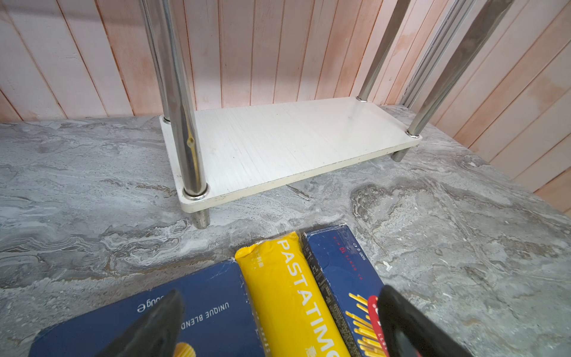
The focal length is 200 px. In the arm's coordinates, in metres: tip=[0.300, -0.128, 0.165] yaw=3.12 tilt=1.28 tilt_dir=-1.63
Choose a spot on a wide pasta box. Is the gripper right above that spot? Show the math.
Wide pasta box: pixel (216, 309)
Going straight down, the gripper lands at: (263, 340)
Gap right in the picture ≈ -0.038 m
Gap up in the picture ≈ 0.019 m
Picture right, in the arm's axes = (cos(yaw), sin(yaw)) = (cos(3.12), sin(3.12)) = (-1.000, 0.022)
Picture up, in the arm's axes = (-sin(yaw), cos(yaw)) = (-0.022, -1.000)
Move = gap right · picture right + gap up · picture up = -0.038 · (-1.000, 0.022) + 0.019 · (-0.022, -1.000) = (0.038, -0.020) m
Goal = tip + move = (0.300, -0.128) + (0.038, -0.020) = (0.338, -0.148) m
Length of the move = √(0.038² + (-0.020)²) = 0.043 m
Lined up (within 0.02 m)? 0.043 ≥ 0.02, so no
